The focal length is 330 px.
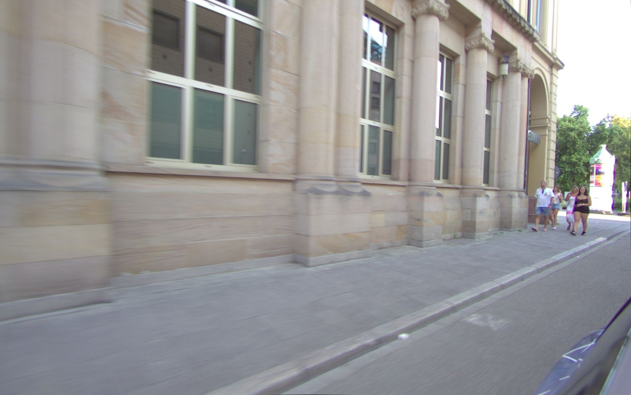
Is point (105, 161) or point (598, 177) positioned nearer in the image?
point (105, 161)

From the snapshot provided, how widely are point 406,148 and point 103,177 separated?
664 cm

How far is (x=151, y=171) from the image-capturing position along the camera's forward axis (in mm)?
4408

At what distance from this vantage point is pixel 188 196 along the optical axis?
4760 millimetres

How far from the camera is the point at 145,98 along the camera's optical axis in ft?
14.6

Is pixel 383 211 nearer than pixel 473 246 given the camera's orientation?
Yes

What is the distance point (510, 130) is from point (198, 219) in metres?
11.5

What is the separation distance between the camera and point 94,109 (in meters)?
4.08

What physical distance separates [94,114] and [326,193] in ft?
11.6

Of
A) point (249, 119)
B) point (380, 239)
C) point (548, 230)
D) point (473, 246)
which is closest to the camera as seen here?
point (249, 119)

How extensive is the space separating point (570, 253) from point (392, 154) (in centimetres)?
479

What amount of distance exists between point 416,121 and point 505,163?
224 inches

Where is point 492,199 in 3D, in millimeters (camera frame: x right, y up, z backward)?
(6259, -183, -11280)

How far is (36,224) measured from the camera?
3296mm

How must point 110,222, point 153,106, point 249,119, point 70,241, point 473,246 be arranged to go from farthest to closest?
point 473,246 → point 249,119 → point 153,106 → point 110,222 → point 70,241

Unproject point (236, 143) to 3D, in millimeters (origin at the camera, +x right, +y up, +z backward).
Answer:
(-1285, 830, -5591)

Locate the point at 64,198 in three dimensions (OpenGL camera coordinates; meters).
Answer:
(-2.60, -0.05, -3.44)

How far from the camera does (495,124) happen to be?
1181 centimetres

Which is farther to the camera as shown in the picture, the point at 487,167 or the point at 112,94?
the point at 487,167

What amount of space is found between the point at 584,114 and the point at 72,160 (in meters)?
56.1

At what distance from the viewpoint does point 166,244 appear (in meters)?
4.48

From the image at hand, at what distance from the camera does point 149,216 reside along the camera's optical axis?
4.36m

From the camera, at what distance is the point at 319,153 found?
19.2 feet
